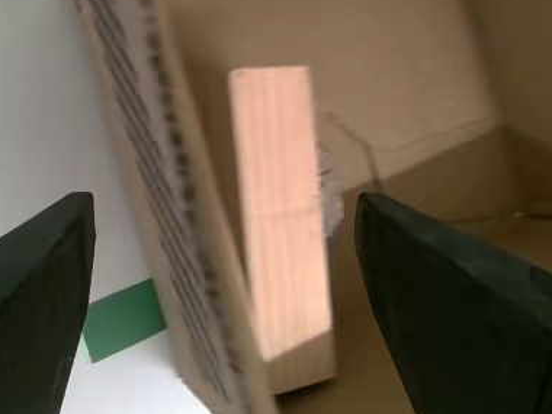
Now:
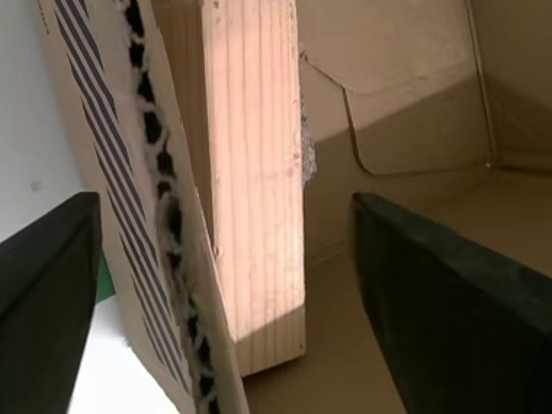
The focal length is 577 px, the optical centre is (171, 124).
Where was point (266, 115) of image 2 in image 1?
[288, 162]
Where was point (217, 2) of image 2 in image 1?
[241, 72]
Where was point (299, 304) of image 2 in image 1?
[326, 329]
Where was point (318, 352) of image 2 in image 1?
[348, 378]
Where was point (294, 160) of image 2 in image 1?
[315, 200]
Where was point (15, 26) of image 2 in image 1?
[81, 97]
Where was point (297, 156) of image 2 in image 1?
[317, 197]
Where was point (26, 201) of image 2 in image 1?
hidden
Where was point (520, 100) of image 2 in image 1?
[540, 152]
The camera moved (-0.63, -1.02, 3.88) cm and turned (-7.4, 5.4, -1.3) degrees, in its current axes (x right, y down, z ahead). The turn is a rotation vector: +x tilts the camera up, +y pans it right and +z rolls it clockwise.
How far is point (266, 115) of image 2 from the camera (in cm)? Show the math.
Same point in image 1: (288, 162)
Lens distortion: small
Without the rotation = (288, 162) rotated by (7.4, -5.4, 1.3) degrees = (232, 89)
Parallax in x = 232 - 266 = -34 px
Pixels from centre = 232 - 171 = 61 px
Depth = (focal length * move right - pixels from centre * move ahead) / parallax = (577 * (-0.63) - 61 * 3.88) / (-34) = (-363.51 - 236.68) / (-34) = -600.19 / (-34) = 17.7 cm
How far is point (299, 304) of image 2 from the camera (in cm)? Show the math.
Same point in image 1: (326, 329)
Lens distortion: small
Without the rotation = (326, 329) rotated by (7.4, -5.4, 1.3) degrees = (261, 248)
Parallax in y = 248 - 304 = -56 px
Pixels from centre = 248 - 124 = 124 px
Depth = (focal length * move down - pixels from centre * move ahead) / parallax = (577 * (-1.02) - 124 * 3.88) / (-56) = (-588.54 - 481.12) / (-56) = -1069.66 / (-56) = 19.1 cm
